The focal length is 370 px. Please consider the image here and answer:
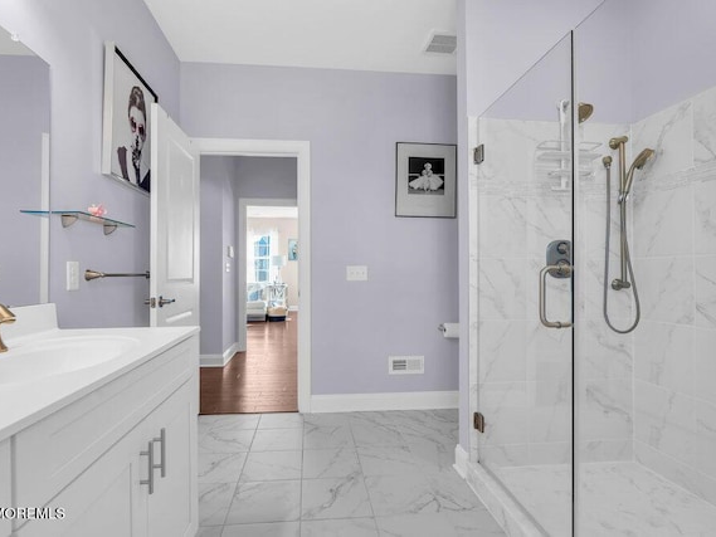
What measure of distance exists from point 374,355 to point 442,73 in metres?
2.29

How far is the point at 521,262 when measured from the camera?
67.1 inches

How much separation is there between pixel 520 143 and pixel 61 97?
194 cm

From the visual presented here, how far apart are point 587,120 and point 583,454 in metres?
1.36

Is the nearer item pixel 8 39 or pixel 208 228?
pixel 8 39

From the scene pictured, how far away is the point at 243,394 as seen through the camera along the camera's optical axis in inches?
122

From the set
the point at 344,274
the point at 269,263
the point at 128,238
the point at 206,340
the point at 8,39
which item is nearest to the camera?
the point at 8,39

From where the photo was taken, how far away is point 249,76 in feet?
9.02

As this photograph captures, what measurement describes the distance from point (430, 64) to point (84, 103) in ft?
7.60

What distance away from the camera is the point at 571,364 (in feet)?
4.61

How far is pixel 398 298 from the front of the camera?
2886mm

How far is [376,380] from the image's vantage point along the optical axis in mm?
2840

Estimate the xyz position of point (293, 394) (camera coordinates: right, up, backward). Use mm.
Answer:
(-559, -1085, -3142)

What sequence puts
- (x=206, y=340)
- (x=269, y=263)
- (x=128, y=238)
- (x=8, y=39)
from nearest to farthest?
(x=8, y=39)
(x=128, y=238)
(x=206, y=340)
(x=269, y=263)

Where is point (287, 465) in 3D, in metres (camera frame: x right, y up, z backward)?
(-0.39, -1.08, -1.99)

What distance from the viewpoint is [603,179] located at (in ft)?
5.75

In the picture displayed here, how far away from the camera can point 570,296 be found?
4.63ft

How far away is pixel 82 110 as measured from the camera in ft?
5.06

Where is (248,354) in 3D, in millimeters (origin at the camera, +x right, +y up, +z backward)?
(-1396, -1086, -4598)

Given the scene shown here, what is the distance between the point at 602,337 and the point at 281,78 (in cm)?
267

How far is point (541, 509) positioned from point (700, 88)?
6.15 ft

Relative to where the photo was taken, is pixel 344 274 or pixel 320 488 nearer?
pixel 320 488

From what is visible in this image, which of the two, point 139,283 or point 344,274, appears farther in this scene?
point 344,274
